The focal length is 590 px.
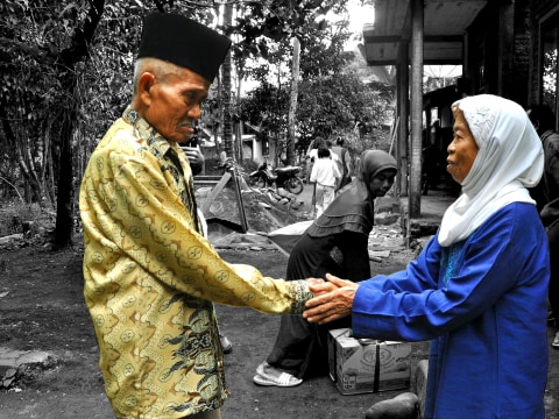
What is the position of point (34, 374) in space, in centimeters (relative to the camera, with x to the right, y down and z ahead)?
(-200, 135, 498)

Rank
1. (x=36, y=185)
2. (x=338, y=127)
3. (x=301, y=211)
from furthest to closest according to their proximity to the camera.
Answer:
1. (x=338, y=127)
2. (x=301, y=211)
3. (x=36, y=185)

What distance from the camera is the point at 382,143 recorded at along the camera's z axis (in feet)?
93.8

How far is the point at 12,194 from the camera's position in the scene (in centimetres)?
1694

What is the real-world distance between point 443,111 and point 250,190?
8153mm

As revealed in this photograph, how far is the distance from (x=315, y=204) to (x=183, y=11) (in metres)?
7.20

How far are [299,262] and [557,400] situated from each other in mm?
2086

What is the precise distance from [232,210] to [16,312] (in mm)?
5816

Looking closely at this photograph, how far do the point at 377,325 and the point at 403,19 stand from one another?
10.4 meters

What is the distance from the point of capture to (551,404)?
12.7 feet

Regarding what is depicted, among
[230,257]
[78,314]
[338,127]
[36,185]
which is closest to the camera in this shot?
[78,314]

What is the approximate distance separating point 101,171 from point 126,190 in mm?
135

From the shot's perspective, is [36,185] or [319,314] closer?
[319,314]

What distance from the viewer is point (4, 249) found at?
10.7 metres

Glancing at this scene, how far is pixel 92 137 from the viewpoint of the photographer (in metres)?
10.9

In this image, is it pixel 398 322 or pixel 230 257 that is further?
pixel 230 257

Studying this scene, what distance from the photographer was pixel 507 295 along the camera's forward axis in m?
1.86

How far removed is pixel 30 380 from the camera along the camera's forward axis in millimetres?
4906

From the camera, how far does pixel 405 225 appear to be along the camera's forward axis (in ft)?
34.4

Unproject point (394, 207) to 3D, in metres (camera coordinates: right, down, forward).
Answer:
(2.84, -0.04, 14.52)

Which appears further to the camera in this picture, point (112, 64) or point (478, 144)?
point (112, 64)

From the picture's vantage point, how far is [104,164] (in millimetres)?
1904

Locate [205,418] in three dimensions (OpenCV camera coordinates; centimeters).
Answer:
(-25, 72, 207)
